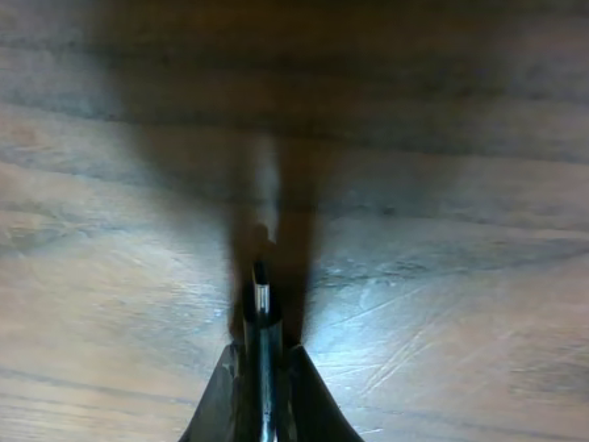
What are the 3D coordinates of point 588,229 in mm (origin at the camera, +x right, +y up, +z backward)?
(44, -1, -68)

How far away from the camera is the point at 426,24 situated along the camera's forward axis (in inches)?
1.86

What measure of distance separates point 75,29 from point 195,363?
0.081 m

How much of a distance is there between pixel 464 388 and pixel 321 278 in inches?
2.15

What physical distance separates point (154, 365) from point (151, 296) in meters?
0.031

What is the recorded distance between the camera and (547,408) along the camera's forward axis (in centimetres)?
11.2

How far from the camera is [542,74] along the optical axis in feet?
0.168

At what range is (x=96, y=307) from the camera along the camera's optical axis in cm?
8.8

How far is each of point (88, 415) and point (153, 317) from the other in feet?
0.232

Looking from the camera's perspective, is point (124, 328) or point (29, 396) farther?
point (29, 396)

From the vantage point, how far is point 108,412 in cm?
13.0

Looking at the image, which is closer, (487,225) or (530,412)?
(487,225)

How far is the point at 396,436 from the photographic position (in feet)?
0.427

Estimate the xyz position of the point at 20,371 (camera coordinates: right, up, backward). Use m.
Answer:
(-0.078, -0.043, -0.113)

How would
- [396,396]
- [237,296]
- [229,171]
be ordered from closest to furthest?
1. [229,171]
2. [237,296]
3. [396,396]

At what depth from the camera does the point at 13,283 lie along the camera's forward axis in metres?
0.083

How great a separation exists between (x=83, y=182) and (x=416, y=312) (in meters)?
0.064

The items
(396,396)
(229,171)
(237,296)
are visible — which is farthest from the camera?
(396,396)

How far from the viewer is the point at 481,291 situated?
0.080m

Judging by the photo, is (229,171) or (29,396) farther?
(29,396)

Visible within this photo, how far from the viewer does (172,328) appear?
0.303ft

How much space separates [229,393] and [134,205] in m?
0.036

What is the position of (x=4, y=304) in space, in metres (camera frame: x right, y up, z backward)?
(-0.065, -0.019, -0.089)
